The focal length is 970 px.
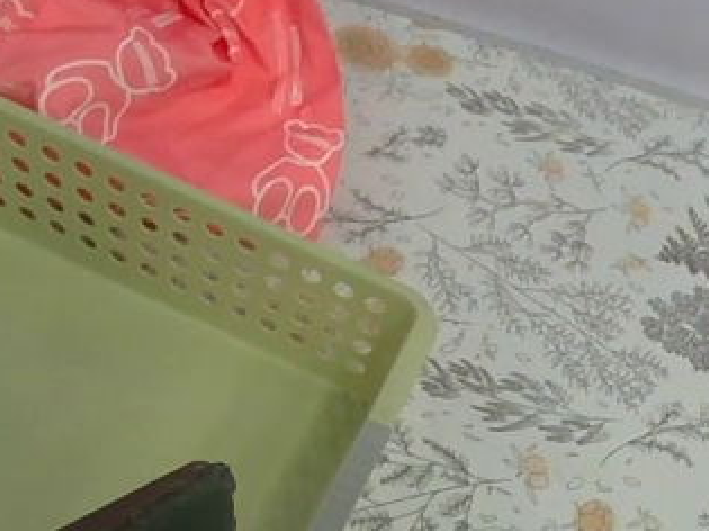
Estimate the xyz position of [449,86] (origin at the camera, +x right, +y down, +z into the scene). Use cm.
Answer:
(6.0, -10.9, 60.8)

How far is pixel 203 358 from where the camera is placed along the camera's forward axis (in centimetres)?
46.5

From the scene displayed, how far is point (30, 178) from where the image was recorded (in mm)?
456

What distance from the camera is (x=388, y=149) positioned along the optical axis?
22.30 inches

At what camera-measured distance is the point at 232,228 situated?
0.42m

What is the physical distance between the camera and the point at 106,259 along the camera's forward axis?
472 mm

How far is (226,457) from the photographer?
437 mm

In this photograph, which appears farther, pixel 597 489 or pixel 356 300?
pixel 597 489

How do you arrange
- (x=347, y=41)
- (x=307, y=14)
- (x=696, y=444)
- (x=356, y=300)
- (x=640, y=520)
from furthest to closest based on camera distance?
(x=347, y=41), (x=307, y=14), (x=696, y=444), (x=640, y=520), (x=356, y=300)

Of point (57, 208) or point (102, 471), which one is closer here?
point (102, 471)

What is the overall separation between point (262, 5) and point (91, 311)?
18.0 cm

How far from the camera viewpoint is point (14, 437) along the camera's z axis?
0.43 m

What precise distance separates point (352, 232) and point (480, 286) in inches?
2.89

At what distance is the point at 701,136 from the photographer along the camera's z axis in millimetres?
620

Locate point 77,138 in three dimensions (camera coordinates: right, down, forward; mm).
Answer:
(-110, -51, 429)

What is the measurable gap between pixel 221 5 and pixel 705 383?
0.32 m

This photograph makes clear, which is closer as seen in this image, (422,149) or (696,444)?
(696,444)

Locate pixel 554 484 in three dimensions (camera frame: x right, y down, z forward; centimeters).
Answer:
(9.6, 10.5, 45.0)

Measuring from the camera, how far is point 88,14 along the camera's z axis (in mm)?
479

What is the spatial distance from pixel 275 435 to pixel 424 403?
73 millimetres

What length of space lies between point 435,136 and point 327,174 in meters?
0.10

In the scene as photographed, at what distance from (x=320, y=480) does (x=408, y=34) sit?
31.5cm

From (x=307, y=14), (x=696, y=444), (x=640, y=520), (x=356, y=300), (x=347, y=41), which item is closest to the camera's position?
(x=356, y=300)
